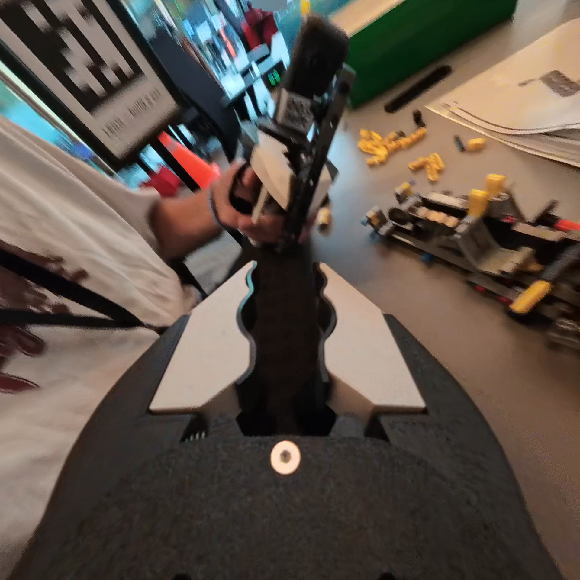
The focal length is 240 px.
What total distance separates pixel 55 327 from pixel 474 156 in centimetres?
45.4

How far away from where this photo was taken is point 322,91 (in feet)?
0.743

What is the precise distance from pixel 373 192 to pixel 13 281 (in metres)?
0.379

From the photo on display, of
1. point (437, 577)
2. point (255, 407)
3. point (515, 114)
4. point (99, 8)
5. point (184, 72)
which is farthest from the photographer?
point (184, 72)

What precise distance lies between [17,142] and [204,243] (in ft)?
0.806

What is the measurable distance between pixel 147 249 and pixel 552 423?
17.77 inches

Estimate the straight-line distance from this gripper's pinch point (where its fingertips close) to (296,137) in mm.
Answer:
166

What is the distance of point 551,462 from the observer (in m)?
0.127

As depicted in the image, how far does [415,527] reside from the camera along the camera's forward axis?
41mm

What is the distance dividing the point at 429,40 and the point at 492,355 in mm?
506

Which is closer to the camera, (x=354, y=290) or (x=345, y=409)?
(x=345, y=409)

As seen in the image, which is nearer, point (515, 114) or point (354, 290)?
point (354, 290)

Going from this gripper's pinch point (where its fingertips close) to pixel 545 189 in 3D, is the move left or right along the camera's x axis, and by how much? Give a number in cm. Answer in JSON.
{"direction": "right", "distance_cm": 22.1}

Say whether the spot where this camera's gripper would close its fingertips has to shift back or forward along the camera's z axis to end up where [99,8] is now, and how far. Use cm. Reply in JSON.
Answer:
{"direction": "forward", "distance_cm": 28.6}

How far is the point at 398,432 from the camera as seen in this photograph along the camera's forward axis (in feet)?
0.188

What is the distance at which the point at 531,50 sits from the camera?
0.317 metres

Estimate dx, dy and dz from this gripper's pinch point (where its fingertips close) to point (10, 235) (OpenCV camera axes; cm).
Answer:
(-25.5, -3.5, 7.1)

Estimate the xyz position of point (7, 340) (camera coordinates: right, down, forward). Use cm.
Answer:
(-22.6, 4.1, 19.4)

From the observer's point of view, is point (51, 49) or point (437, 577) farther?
point (51, 49)

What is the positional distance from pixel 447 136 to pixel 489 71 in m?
0.137

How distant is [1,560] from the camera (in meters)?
0.149

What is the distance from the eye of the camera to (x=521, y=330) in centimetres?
16.4

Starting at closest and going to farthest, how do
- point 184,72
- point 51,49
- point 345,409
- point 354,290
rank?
point 345,409 → point 354,290 → point 51,49 → point 184,72

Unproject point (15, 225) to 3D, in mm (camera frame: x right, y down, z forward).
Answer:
(-258, -60, 229)

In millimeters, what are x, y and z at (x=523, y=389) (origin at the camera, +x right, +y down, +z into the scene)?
(142, 60, 147)

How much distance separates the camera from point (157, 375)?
7.1cm

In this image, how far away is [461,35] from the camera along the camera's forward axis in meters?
0.392
